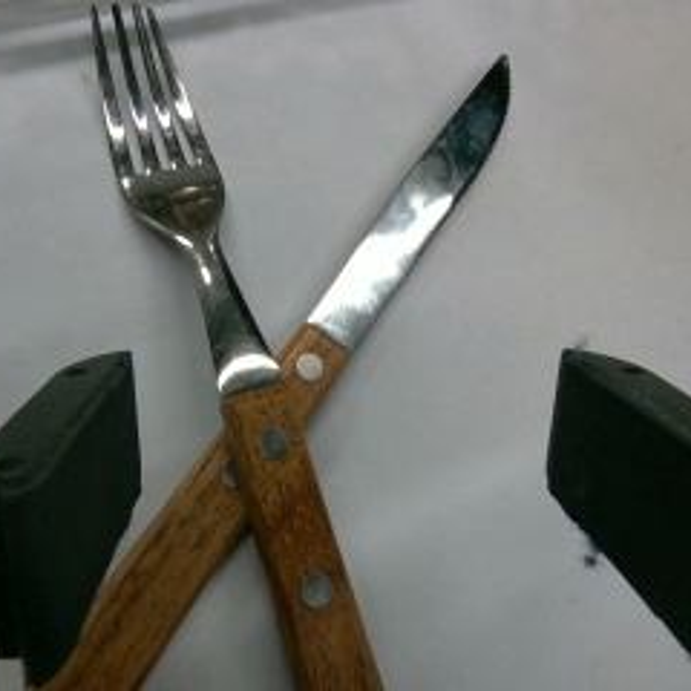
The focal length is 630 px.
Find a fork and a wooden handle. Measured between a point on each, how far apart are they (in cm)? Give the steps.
Fork: at (171, 182), depth ≈ 14.9 cm
Wooden handle: at (332, 660), depth ≈ 10.9 cm
Offset in the image plane ≈ 10.1 cm
Depth offset = 14.9 − 10.9 = 4.0 cm
Total distance = √(offset in the image plane² + depth offset²) = √(10.1² + 4.0²) = 10.9 cm
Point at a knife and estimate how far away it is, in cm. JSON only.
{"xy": [191, 536], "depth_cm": 11.7}
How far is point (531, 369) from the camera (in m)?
0.154
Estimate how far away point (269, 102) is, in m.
0.167
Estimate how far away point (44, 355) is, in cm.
13.2
